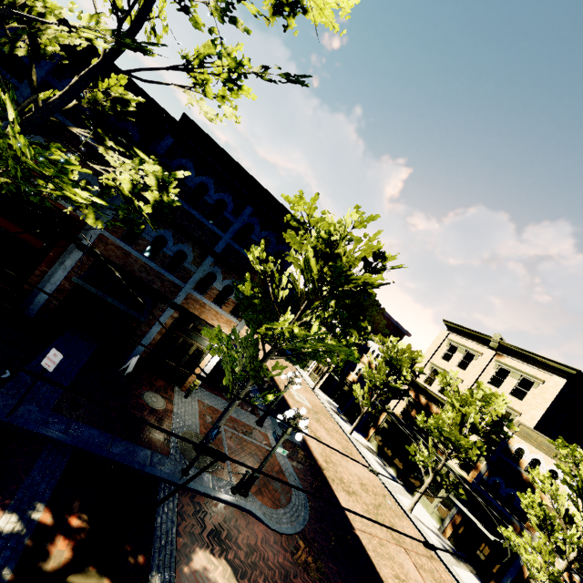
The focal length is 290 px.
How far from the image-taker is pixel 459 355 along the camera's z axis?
91.8 ft

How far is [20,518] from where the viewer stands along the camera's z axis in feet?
18.6

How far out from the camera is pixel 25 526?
5637mm

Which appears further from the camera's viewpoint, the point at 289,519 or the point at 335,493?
the point at 335,493

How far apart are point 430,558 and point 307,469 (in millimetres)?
8736

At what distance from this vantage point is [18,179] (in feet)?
18.7

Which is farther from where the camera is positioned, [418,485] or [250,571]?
[418,485]

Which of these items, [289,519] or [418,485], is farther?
[418,485]

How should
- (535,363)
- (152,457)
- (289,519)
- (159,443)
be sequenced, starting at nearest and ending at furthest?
(152,457) → (159,443) → (289,519) → (535,363)

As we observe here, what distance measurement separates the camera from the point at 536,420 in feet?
68.1

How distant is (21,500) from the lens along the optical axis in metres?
5.95

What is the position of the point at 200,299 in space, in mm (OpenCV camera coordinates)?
(-4062, 347, 13062)

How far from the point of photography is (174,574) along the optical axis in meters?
6.67

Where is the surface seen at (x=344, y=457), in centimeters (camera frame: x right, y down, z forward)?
(391, 1220, 2139)

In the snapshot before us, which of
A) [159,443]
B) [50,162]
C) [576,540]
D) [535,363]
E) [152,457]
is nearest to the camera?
[50,162]

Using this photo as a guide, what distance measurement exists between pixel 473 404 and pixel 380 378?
312 inches

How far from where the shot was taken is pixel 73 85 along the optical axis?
7.49 metres

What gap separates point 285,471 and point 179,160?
14.6m

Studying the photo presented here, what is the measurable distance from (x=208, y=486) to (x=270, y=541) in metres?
2.67

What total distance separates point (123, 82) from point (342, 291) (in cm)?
1056

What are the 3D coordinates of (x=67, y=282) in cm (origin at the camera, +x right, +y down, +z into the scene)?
(-876, -34, 1142)

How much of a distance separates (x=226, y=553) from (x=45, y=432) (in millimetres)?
5786

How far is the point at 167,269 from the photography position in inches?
499
